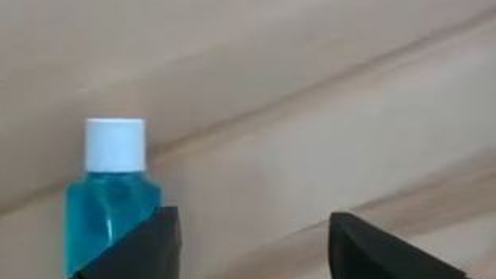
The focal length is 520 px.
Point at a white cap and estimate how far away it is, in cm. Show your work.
Pixel: (116, 135)
Edge pixels: (85, 145), (144, 145)
Span in the image = 144 - 85 = 59 px
Physical span ≈ 2.3 cm
Depth = focal length · physical span / span in the image = 520 · 2.3 / 59 = 20.3 cm
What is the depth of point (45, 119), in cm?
21.4
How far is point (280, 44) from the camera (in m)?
0.22
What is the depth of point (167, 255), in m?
0.09
